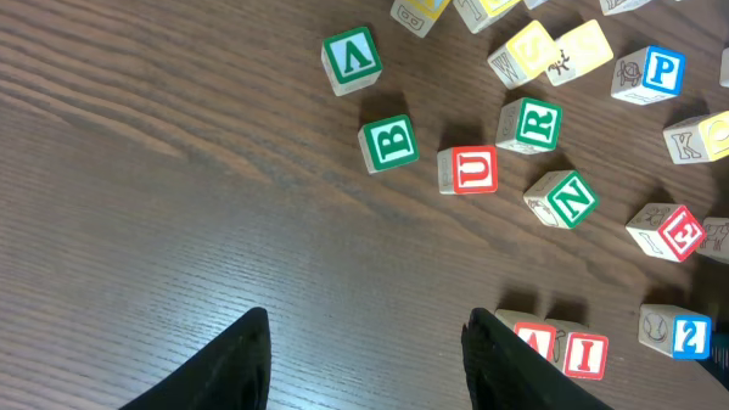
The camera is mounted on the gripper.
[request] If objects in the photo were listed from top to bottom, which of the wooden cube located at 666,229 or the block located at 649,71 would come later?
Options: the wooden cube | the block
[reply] the wooden cube
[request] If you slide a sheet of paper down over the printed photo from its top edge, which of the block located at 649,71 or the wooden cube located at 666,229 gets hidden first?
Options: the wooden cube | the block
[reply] the block
